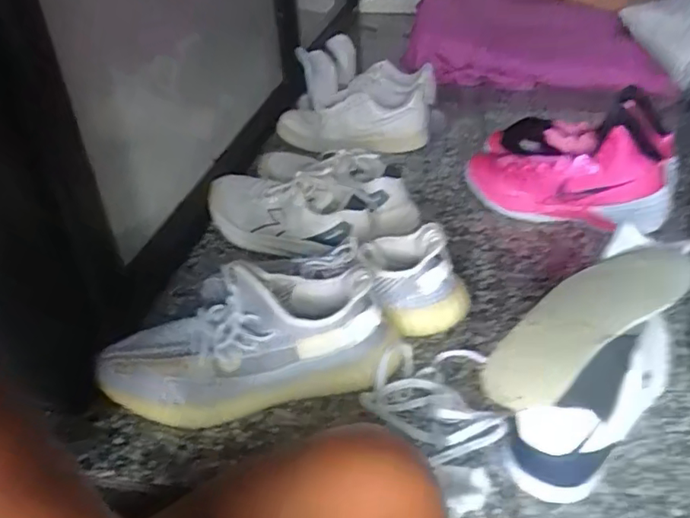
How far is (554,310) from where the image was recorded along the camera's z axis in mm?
508

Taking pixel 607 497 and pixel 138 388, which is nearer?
pixel 607 497

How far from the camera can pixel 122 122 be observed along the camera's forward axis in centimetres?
112.3

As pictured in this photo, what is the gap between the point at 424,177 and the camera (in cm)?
98.6

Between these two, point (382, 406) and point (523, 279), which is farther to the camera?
point (523, 279)

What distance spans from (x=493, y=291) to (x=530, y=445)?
29.3 cm

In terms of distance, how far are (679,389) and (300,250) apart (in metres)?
0.464

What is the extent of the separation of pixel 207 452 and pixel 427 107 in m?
0.735

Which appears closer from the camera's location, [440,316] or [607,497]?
[607,497]

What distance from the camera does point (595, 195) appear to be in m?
0.792

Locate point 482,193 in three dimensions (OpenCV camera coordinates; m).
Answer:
(0.219, -0.103, 0.881)

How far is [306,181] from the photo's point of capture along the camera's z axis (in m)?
0.750

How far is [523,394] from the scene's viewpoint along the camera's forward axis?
1.425ft

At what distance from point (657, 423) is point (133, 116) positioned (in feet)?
3.471

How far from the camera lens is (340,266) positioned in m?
0.611

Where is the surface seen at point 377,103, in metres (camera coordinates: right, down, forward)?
(0.060, -0.281, 1.012)

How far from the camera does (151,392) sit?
0.539 m

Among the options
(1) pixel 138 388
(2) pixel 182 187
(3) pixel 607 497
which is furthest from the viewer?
(2) pixel 182 187

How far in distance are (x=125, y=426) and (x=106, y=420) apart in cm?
2.4

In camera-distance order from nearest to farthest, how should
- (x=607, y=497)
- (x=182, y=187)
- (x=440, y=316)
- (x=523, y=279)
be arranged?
(x=607, y=497) < (x=440, y=316) < (x=523, y=279) < (x=182, y=187)

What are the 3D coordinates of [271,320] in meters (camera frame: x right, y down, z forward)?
(-0.069, 0.057, 0.524)

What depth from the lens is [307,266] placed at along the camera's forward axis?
641mm

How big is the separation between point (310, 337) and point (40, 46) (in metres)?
0.335
